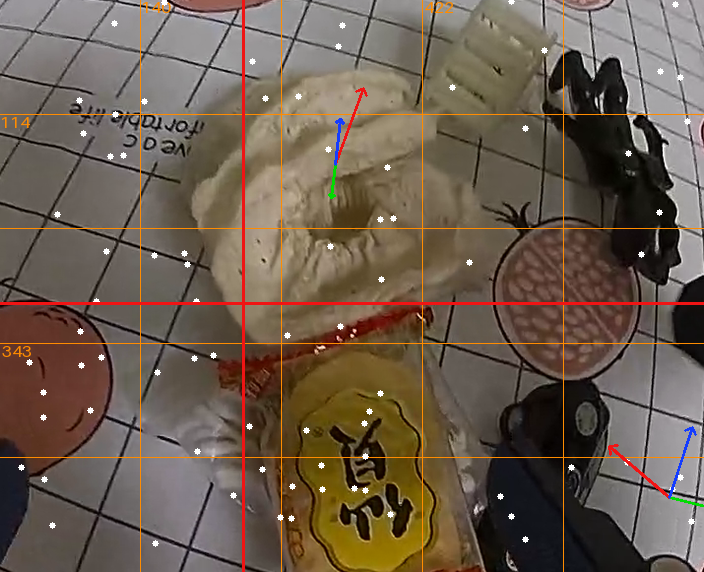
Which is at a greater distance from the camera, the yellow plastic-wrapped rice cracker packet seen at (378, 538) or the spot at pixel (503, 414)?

the spot at pixel (503, 414)

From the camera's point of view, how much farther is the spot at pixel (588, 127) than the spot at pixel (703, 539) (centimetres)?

4.9cm

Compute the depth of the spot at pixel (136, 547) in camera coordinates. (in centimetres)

15.8cm

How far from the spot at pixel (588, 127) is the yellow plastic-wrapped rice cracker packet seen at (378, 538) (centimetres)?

19.3cm

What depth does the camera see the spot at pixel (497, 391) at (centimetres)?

19.9cm

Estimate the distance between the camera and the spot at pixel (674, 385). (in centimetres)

21.3cm

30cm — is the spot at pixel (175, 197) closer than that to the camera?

yes

